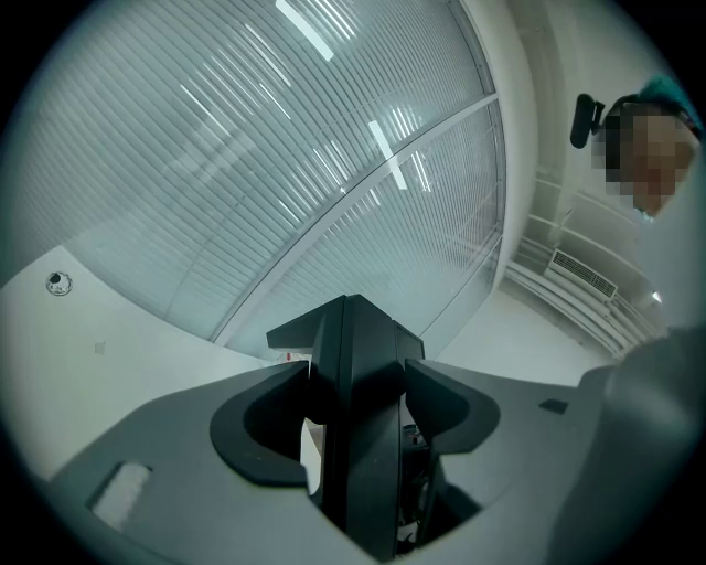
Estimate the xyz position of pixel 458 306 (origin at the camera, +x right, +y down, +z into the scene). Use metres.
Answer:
(0.947, 0.229, 1.372)

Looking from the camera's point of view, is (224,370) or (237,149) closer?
(237,149)

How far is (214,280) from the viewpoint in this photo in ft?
1.160

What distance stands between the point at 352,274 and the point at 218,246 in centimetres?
39.9

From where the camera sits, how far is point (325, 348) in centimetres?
10.2

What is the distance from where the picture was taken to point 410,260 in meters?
0.694

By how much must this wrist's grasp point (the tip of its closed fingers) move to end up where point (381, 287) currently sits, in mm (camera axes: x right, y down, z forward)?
(100, -28, 564)

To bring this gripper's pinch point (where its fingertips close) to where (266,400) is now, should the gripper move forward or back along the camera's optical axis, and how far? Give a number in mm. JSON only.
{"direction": "back", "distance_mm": 50}

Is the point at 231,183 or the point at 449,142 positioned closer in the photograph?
the point at 231,183

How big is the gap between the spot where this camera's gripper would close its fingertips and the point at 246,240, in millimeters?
394

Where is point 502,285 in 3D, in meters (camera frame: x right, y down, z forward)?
(2.238, 0.060, 2.038)

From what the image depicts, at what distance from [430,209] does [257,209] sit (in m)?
0.607

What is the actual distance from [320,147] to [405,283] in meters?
0.618

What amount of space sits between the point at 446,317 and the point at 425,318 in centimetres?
39.3

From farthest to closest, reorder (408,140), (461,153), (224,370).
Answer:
(461,153) > (408,140) > (224,370)

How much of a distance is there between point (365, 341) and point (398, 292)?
2.236ft

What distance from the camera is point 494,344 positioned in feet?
5.510

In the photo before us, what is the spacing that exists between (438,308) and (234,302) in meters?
1.184

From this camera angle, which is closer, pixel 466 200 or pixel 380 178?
pixel 380 178

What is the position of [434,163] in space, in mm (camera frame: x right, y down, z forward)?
(290, -430, 501)

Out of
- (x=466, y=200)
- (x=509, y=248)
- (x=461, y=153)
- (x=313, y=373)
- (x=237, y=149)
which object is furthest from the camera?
(x=509, y=248)

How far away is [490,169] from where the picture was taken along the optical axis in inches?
27.80

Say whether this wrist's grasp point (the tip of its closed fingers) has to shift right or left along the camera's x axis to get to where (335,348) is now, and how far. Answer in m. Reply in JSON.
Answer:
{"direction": "left", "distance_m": 0.020}

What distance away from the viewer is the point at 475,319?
76.31 inches

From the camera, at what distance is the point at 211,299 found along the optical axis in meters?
0.367

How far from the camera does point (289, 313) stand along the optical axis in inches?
20.44

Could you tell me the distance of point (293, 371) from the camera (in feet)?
0.295
